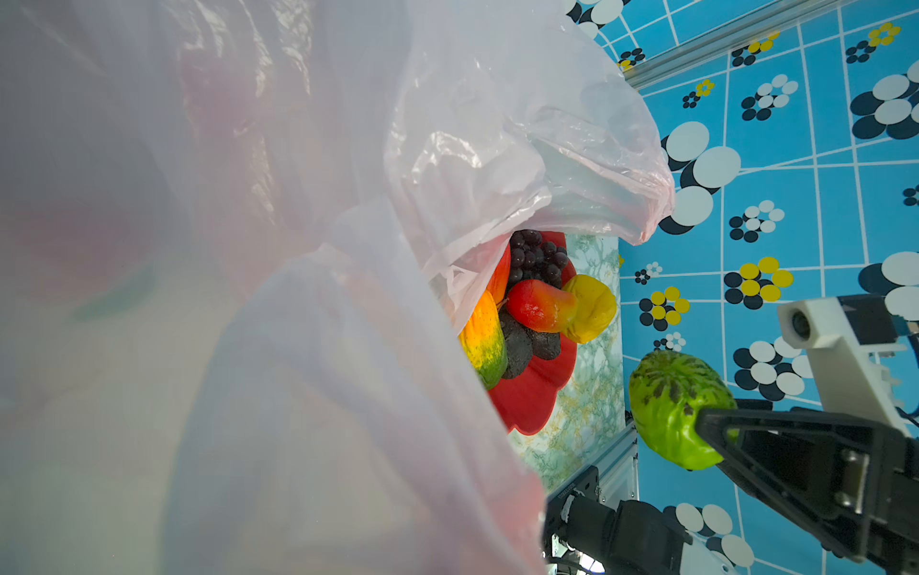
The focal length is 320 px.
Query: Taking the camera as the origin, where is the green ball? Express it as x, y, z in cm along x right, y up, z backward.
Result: (13.8, -7.3, -22.1)
